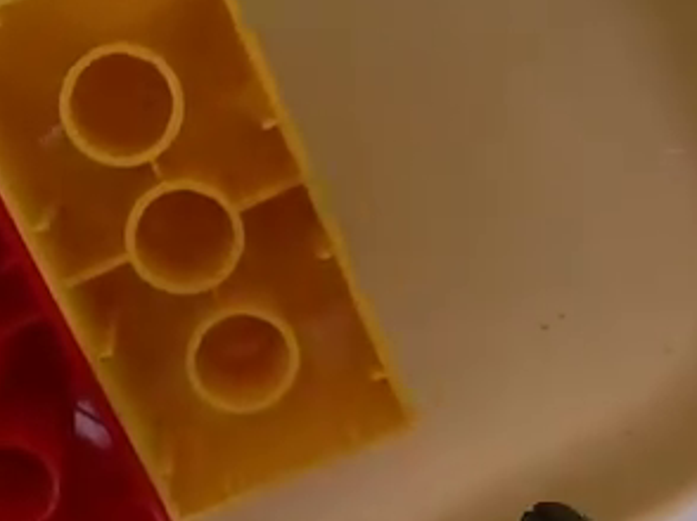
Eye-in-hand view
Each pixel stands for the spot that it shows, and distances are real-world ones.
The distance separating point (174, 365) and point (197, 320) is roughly 0.7 cm.
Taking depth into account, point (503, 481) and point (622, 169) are 4.9 cm apart.
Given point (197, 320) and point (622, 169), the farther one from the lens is point (622, 169).
